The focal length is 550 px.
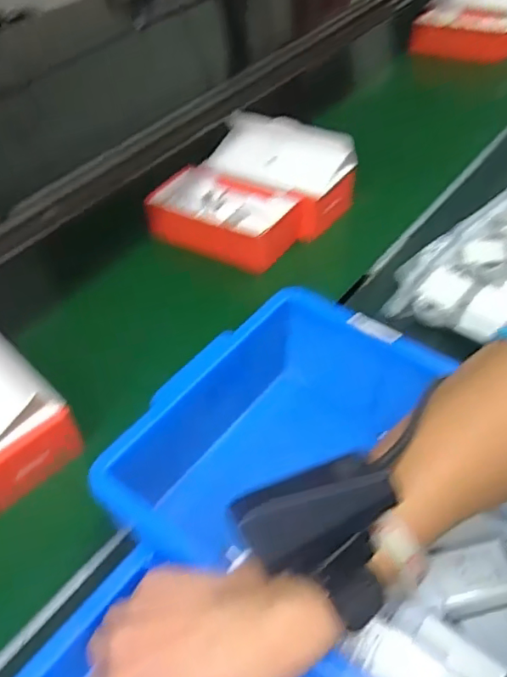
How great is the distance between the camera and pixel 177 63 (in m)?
1.99

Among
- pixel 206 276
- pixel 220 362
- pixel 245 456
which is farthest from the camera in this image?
pixel 206 276

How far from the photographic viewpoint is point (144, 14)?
4.350ft

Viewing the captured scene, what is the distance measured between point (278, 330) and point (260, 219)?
9.16 inches

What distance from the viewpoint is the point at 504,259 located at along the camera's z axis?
572mm

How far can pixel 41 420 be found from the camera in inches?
17.49

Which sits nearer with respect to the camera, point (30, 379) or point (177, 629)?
point (177, 629)

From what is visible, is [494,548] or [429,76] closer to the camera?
[494,548]

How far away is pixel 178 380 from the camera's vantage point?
415 mm

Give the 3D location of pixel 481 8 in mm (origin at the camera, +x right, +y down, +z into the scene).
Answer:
(411, -601, 1125)

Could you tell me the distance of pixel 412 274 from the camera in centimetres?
61.1

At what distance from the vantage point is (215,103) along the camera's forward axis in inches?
37.88

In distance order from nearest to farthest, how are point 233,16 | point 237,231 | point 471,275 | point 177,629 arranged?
point 177,629 < point 471,275 < point 237,231 < point 233,16

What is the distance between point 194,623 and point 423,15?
1231mm

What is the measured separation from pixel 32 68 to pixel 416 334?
94.3cm

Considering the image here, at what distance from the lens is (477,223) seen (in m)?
0.64

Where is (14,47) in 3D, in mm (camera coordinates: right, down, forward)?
(-467, -562, 1079)

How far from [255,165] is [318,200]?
94 mm

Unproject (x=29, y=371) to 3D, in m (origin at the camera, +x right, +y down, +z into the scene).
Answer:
(-0.200, 0.030, 0.471)

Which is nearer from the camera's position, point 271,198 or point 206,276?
point 271,198

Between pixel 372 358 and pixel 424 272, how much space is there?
0.18 meters

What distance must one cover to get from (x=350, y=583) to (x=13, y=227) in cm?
67.7

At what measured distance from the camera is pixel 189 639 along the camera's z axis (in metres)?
0.24
